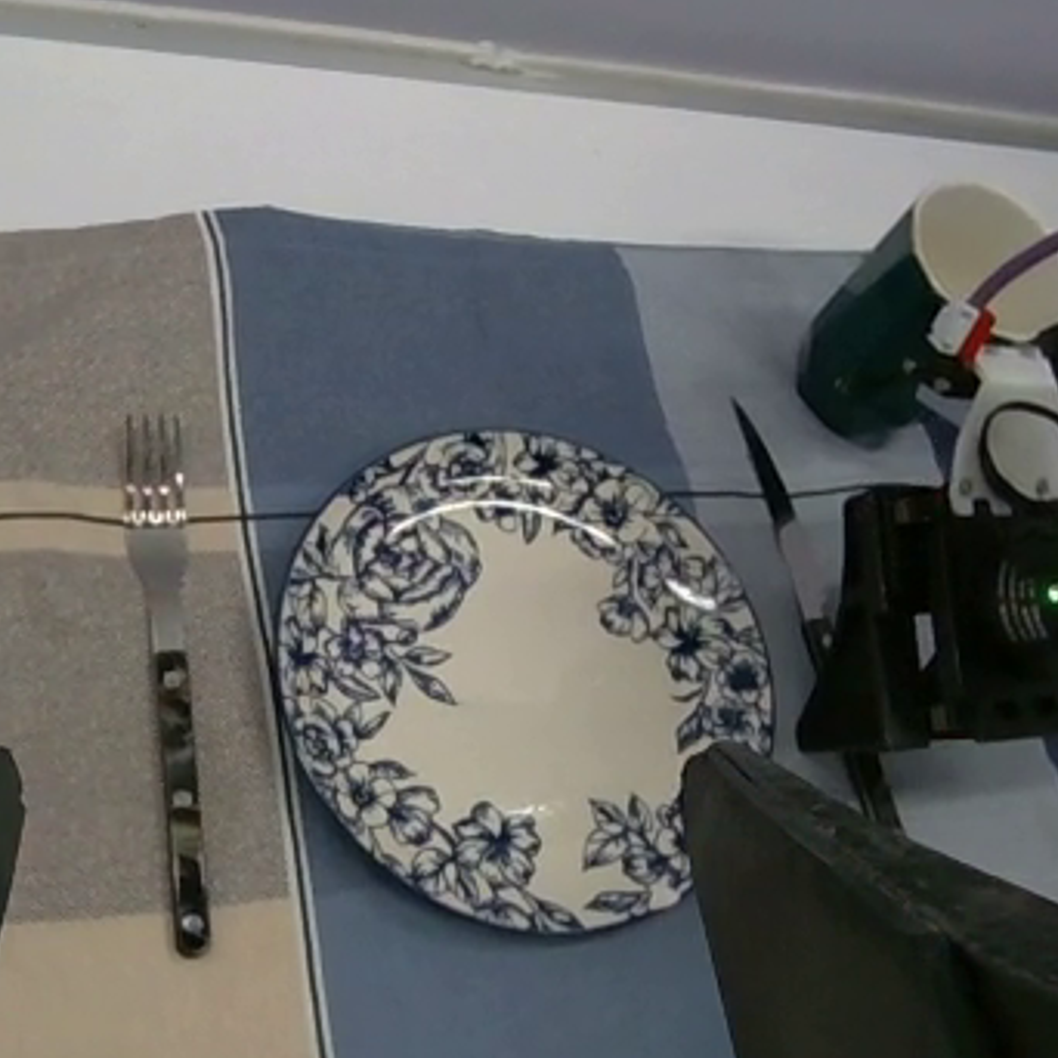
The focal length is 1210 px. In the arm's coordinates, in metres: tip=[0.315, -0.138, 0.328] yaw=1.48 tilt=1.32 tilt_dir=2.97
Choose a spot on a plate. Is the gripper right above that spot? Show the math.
Plate: pixel (518, 632)
Spot straight below the gripper: (152, 1026)
Offset right in the picture ≈ 0.139 m
Offset up in the picture ≈ 0.159 m
Picture right, in the arm's axes = (cos(yaw), sin(yaw)) = (cos(1.48), sin(1.48)) = (0.091, 0.996)
Picture up, in the arm's axes = (-sin(yaw), cos(yaw)) = (-0.996, 0.091)
Move = offset right · picture right + offset up · picture up = 0.139 · (0.091, 0.996) + 0.159 · (-0.996, 0.091) = (-0.146, 0.153) m
Goal = tip + move = (0.315, -0.138) + (-0.146, 0.153) = (0.169, 0.015) m
Distance to move = √((-0.146)² + 0.153²) = 0.211 m
Lined up (within 0.02 m)? 0.211 ≥ 0.02, so no
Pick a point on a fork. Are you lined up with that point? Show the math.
Fork: pixel (153, 447)
Spot straight below the gripper: (152, 1026)
Offset right in the picture ≈ -0.016 m
Offset up in the picture ≈ 0.223 m
Picture right, in the arm's axes = (cos(yaw), sin(yaw)) = (cos(1.48), sin(1.48)) = (0.091, 0.996)
Picture up, in the arm's axes = (-sin(yaw), cos(yaw)) = (-0.996, 0.091)
Move = offset right · picture right + offset up · picture up = -0.016 · (0.091, 0.996) + 0.223 · (-0.996, 0.091) = (-0.224, 0.004) m
Goal = tip + move = (0.315, -0.138) + (-0.224, 0.004) = (0.091, -0.134) m
Distance to move = √((-0.224)² + 0.004²) = 0.224 m
Lined up (within 0.02 m)? 0.224 ≥ 0.02, so no
